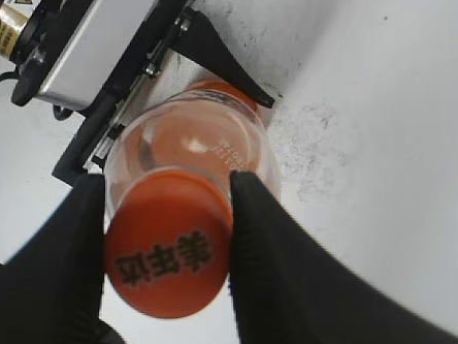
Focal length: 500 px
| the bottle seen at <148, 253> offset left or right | 5 millimetres to the left. |
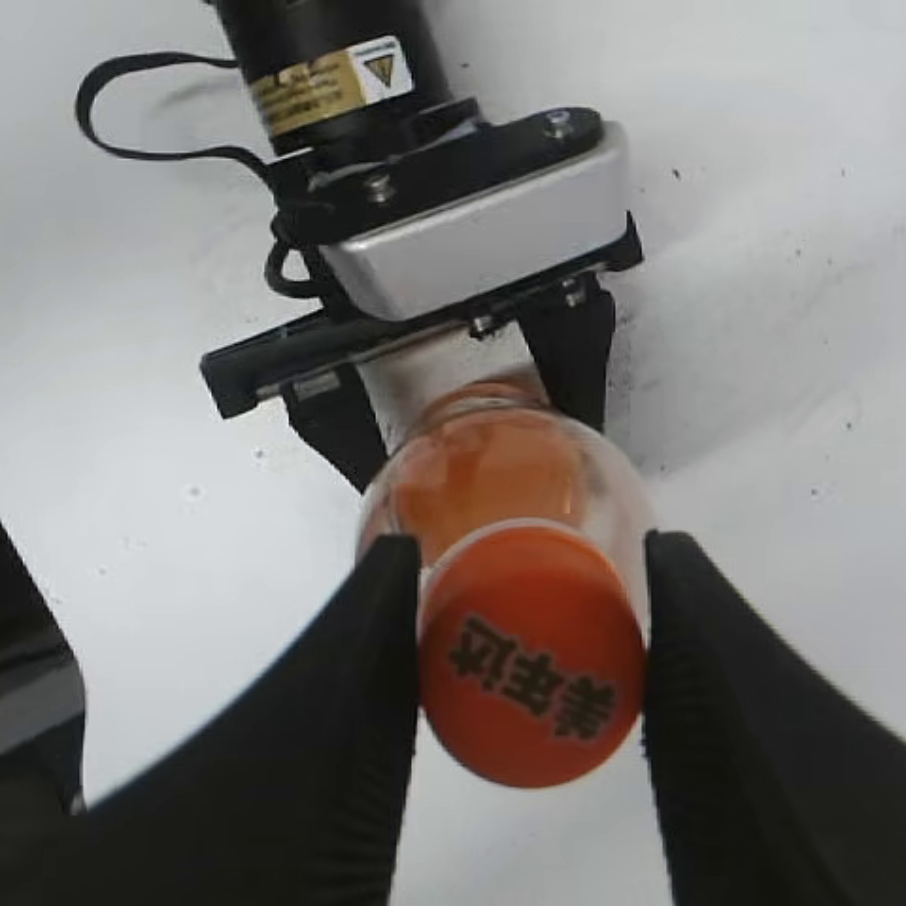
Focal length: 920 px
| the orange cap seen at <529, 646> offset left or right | 1 millimetre to the left. |
